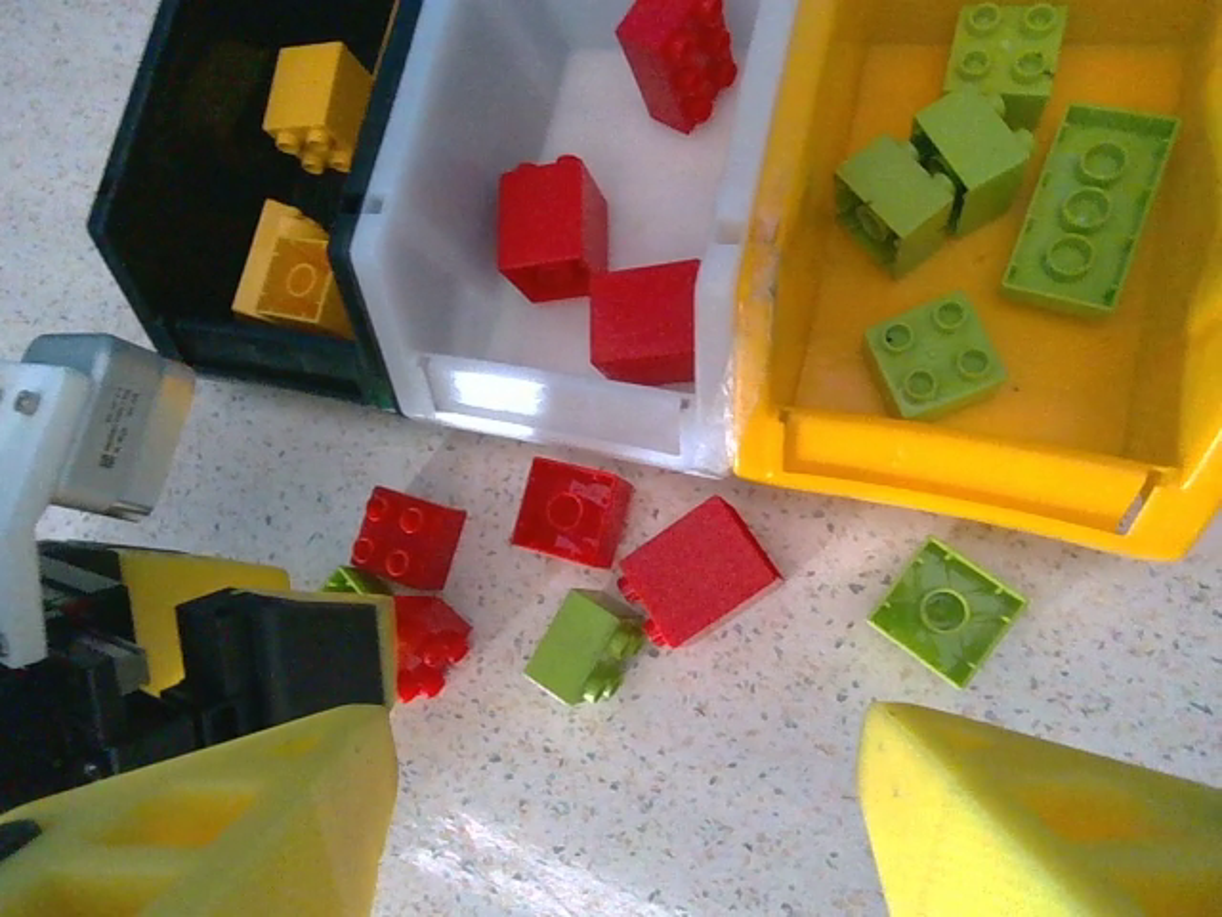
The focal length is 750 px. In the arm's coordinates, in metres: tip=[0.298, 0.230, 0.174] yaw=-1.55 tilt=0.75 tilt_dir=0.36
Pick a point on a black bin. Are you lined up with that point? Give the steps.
Black bin: pixel (134, 249)
Spot straight below the gripper: (772, 681)
Offset right in the image ≈ -0.220 m
Offset up in the image ≈ 0.160 m
Image right, in the arm's axes = (cos(yaw), sin(yaw)) = (cos(-1.55), sin(-1.55)) = (0.021, -1.000)
Image up, in the arm's axes = (-sin(yaw), cos(yaw)) = (1.000, 0.021)
Move = offset right × image right + offset up × image up = -0.220 × (0.021, -1.000) + 0.160 × (1.000, 0.021) = (0.155, 0.223) m
New position = tip + move = (0.298, 0.230) + (0.155, 0.223) = (0.453, 0.453) m
Distance to move = √(0.155² + 0.223²) = 0.272 m
Lined up (within 0.02 m)? 0.272 ≥ 0.02, so no
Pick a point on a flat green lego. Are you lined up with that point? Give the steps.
Flat green lego: pixel (948, 608)
Spot straight below the gripper: (772, 681)
Offset right in the image ≈ 0.053 m
Offset up in the image ≈ 0.021 m
Image right, in the arm's axes = (cos(yaw), sin(yaw)) = (cos(-1.55), sin(-1.55)) = (0.021, -1.000)
Image up, in the arm's axes = (-sin(yaw), cos(yaw)) = (1.000, 0.021)
Move = offset right × image right + offset up × image up = 0.053 × (0.021, -1.000) + 0.021 × (1.000, 0.021) = (0.022, -0.053) m
New position = tip + move = (0.298, 0.230) + (0.022, -0.053) = (0.320, 0.177) m
Distance to move = √(0.022² + (-0.053)²) = 0.057 m
Lined up (within 0.02 m)? 0.057 ≥ 0.02, so no
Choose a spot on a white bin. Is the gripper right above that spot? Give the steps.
White bin: pixel (554, 396)
Spot straight below the gripper: (772, 681)
Offset right in the image ≈ -0.058 m
Offset up in the image ≈ 0.090 m
Image right, in the arm's axes = (cos(yaw), sin(yaw)) = (cos(-1.55), sin(-1.55)) = (0.021, -1.000)
Image up, in the arm's axes = (-sin(yaw), cos(yaw)) = (1.000, 0.021)
Move = offset right × image right + offset up × image up = -0.058 × (0.021, -1.000) + 0.090 × (1.000, 0.021) = (0.089, 0.060) m
New position = tip + move = (0.298, 0.230) + (0.089, 0.060) = (0.387, 0.290) m
Distance to move = √(0.089² + 0.060²) = 0.107 m
Lined up (within 0.02 m)? 0.107 ≥ 0.02, so no
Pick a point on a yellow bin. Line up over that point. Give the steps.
Yellow bin: pixel (955, 469)
Spot straight below the gripper: (772, 681)
Offset right in the image ≈ 0.057 m
Offset up in the image ≈ 0.057 m
Image right, in the arm's axes = (cos(yaw), sin(yaw)) = (cos(-1.55), sin(-1.55)) = (0.021, -1.000)
Image up, in the arm's axes = (-sin(yaw), cos(yaw)) = (1.000, 0.021)
Move = offset right × image right + offset up × image up = 0.057 × (0.021, -1.000) + 0.057 × (1.000, 0.021) = (0.058, -0.056) m
New position = tip + move = (0.298, 0.230) + (0.058, -0.056) = (0.356, 0.174) m
Distance to move = √(0.058² + (-0.056)²) = 0.081 m
Lined up before the move (within 0.02 m)? 0.081 ≥ 0.02, so no
